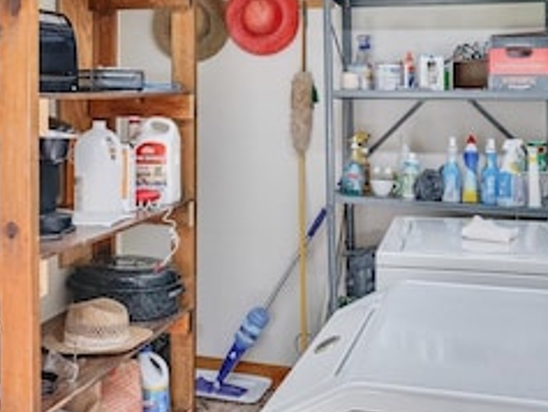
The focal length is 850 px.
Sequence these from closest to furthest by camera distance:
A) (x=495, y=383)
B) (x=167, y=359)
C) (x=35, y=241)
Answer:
(x=495, y=383) < (x=35, y=241) < (x=167, y=359)

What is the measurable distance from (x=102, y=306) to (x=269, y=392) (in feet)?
4.77

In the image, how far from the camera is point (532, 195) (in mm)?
3344

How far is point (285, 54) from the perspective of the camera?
3945mm

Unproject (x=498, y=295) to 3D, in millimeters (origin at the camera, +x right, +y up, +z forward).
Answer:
(493, -197, 2044)

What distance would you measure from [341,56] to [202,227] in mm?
1038

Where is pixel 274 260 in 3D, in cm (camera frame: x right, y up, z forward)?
(-1, -25, 405)

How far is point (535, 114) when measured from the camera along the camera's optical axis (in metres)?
3.77

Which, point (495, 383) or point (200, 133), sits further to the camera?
point (200, 133)

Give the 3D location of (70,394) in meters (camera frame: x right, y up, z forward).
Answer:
(-0.55, -0.51, 2.26)

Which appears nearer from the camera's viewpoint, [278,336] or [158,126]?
[158,126]

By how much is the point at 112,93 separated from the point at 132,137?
455mm

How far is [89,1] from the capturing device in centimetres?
306

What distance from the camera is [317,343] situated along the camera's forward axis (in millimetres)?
1789

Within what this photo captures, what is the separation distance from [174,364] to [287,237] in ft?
3.41

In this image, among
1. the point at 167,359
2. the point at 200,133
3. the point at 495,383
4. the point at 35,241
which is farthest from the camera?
the point at 200,133

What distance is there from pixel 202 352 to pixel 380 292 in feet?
7.21

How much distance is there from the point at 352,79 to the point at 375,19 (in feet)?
1.57

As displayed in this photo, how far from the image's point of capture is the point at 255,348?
4.13 m

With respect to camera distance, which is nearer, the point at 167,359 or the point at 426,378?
the point at 426,378

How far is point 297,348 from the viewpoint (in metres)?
4.10

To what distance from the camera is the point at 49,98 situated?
2061 millimetres

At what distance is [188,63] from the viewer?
3.12m
